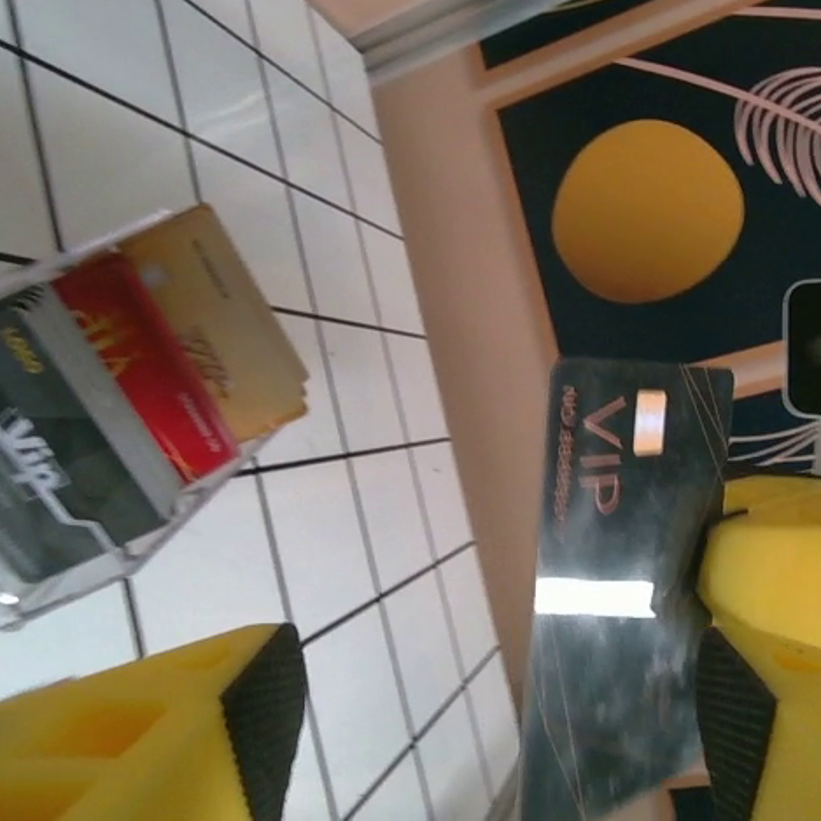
The dark VIP card near [625, 575] is fixed in place; which horizontal direction should the red card near [135, 375] be shifted to reach it? -> right
As the image shows it, is the dark VIP card near [625, 575] left or right of the tan card near [223, 331]? -> right
To get to the tan card near [223, 331], does the dark VIP card near [625, 575] need to travel up or down in the frame? -> up
When the dark VIP card near [625, 575] is the comparison point, does the tan card near [223, 331] sit closer to the camera or farther from it? -> farther
Does forward motion of 30 cm put the gripper's fingertips on the far side of the point level with the red card near [135, 375]? Return a boolean. -> true
On the screen, which way vertically is the dark VIP card near [625, 575] from the red card near [135, 375]? Up or down? -> down
